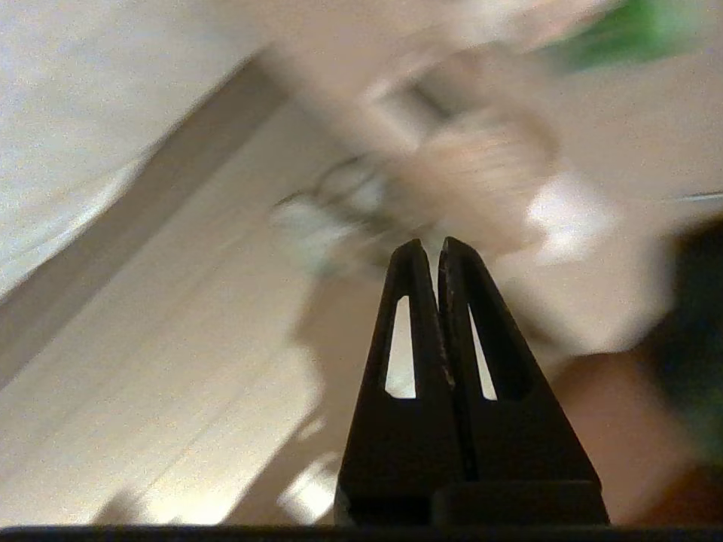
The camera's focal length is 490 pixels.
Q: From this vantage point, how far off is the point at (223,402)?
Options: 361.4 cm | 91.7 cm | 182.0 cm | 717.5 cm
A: 91.7 cm
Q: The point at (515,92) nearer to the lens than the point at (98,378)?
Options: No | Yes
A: Yes
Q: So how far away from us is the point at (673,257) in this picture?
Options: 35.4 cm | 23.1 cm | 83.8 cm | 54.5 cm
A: 35.4 cm
